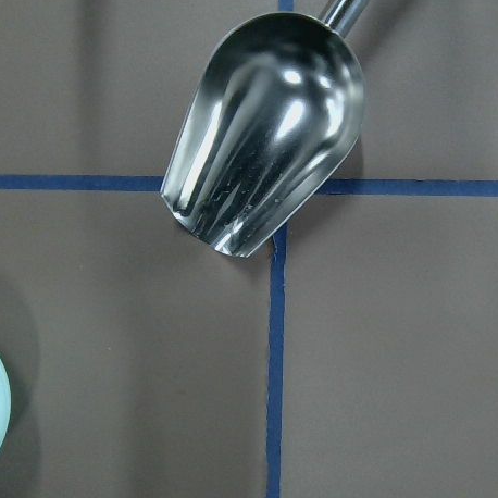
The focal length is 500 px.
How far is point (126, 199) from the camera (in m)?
0.337
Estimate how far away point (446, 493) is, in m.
0.324
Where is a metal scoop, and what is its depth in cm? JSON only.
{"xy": [266, 136], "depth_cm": 30.4}
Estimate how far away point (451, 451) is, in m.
0.323
